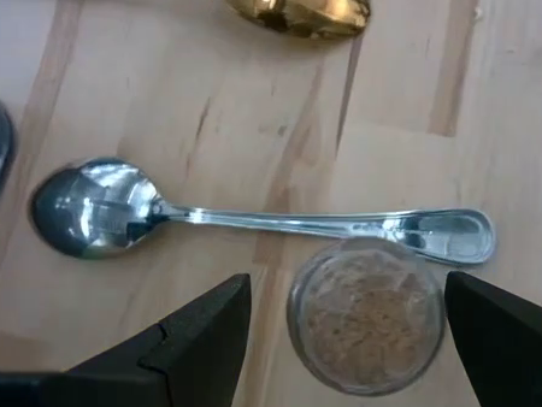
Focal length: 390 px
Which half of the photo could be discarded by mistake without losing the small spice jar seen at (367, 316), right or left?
Left.
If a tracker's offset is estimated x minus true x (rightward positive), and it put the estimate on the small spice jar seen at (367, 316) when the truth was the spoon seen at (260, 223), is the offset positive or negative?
Positive.
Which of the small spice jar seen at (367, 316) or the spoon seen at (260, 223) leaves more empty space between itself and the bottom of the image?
The spoon.
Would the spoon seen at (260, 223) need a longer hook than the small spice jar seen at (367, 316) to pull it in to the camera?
Yes.
